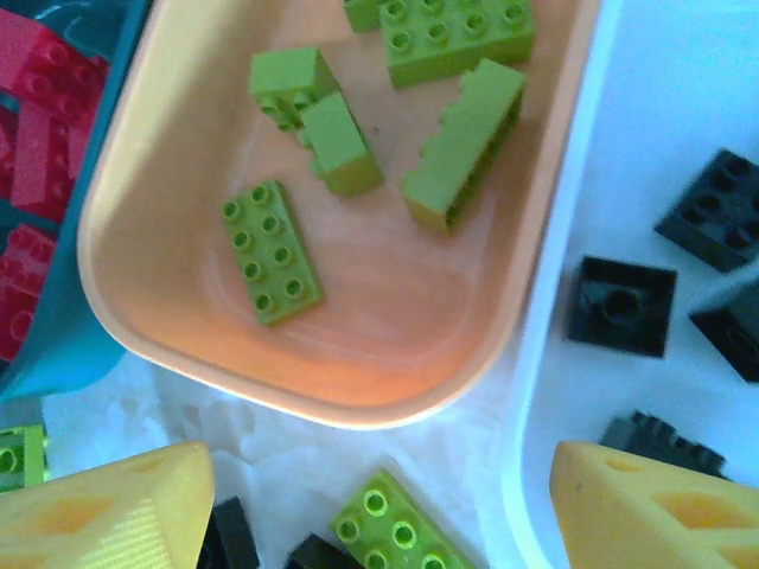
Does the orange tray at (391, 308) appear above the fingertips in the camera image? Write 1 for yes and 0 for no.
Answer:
1
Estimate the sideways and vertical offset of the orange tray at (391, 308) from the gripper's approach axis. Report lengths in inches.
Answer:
0.2 in to the right, then 1.0 in down
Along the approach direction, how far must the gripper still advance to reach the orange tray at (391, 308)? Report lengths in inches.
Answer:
4.5 in
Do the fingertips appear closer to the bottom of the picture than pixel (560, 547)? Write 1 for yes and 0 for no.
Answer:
0
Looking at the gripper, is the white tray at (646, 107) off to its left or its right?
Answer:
right
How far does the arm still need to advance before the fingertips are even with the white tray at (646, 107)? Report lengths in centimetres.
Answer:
13.8 cm
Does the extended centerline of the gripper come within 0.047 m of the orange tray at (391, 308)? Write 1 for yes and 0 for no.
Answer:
1
